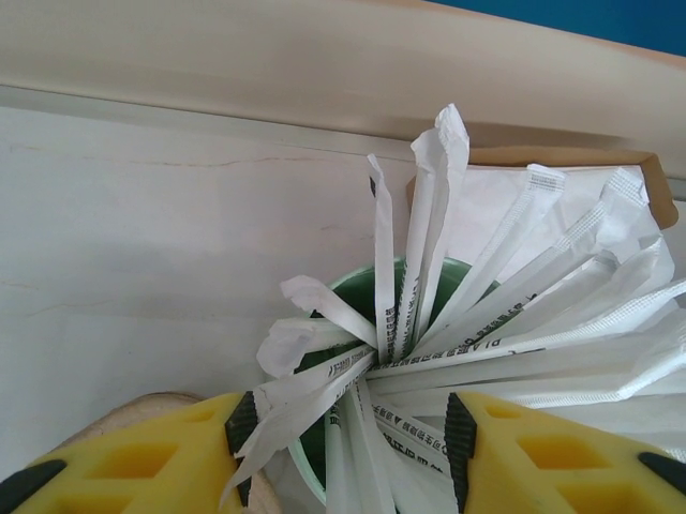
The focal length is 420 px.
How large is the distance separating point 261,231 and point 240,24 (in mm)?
137

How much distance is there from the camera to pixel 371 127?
0.366m

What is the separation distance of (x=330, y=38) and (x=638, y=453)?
274mm

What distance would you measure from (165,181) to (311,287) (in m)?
0.215

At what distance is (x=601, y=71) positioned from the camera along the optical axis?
29.7cm

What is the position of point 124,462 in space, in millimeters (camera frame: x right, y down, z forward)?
(-36, 34, 68)

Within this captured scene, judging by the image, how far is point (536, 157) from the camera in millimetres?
334

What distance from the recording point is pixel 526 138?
14.98 inches

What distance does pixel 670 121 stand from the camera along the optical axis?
353 millimetres

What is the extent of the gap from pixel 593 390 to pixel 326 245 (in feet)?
0.722

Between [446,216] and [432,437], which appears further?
[432,437]

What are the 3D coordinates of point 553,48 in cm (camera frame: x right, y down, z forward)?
(13.9, -13.8, 27.7)

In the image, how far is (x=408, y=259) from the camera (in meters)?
0.153

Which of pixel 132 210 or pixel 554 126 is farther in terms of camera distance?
pixel 554 126

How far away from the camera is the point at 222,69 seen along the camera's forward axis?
297mm

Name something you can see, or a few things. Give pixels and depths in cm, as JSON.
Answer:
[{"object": "wrapped straws", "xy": [429, 311], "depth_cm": 17.3}]

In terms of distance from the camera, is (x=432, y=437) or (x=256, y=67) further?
(x=256, y=67)

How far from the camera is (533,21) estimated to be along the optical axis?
26.0cm
